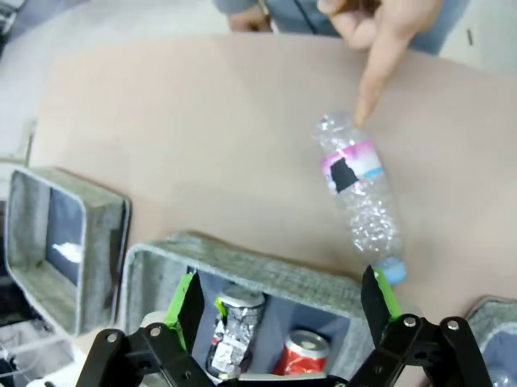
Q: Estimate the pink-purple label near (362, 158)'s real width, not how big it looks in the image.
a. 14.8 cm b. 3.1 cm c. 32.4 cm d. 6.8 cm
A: b
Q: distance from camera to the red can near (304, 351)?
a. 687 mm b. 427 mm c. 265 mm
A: c
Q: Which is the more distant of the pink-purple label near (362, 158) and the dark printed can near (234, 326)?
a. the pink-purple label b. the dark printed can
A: b
